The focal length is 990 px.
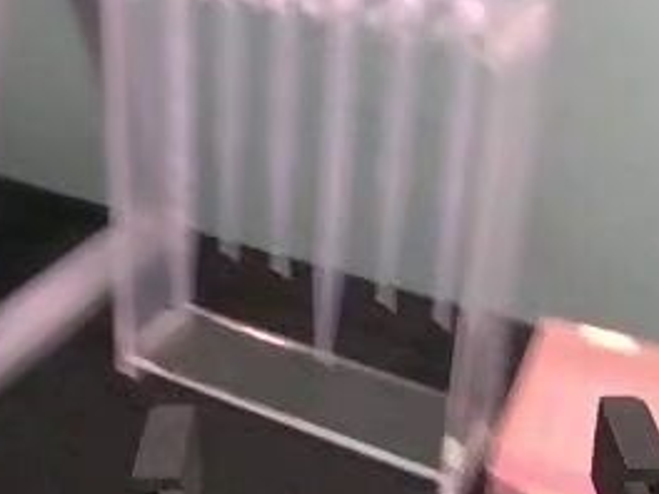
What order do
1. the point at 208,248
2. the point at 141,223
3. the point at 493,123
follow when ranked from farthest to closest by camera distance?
the point at 208,248, the point at 141,223, the point at 493,123

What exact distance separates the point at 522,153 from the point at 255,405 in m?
0.159

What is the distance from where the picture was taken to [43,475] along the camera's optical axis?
0.391m

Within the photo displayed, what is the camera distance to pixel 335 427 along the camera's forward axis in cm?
41.4

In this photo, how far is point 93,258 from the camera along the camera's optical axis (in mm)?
492

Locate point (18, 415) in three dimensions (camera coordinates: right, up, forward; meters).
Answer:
(-0.128, -0.069, 0.416)

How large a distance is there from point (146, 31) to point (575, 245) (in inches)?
19.84

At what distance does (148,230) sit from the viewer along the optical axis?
0.408m

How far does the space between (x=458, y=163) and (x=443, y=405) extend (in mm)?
121

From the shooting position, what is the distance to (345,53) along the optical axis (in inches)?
13.30

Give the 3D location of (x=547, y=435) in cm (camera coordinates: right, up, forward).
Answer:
(7.3, -6.2, 34.0)

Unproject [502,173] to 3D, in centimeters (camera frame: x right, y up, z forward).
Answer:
(5.8, 2.5, 32.8)

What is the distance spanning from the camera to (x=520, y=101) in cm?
32.5

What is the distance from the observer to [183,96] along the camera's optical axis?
0.378 meters

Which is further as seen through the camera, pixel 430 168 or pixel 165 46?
pixel 430 168

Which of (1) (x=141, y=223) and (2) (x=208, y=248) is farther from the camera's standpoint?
(2) (x=208, y=248)

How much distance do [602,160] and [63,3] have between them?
495 mm

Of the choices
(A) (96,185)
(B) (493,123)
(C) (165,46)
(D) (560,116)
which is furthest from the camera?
(A) (96,185)

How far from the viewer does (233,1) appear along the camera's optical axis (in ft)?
1.110

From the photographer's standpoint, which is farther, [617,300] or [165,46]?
[617,300]

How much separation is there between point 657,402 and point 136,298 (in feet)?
0.690

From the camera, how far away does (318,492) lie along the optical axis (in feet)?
1.265

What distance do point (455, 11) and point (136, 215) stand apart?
0.518 feet
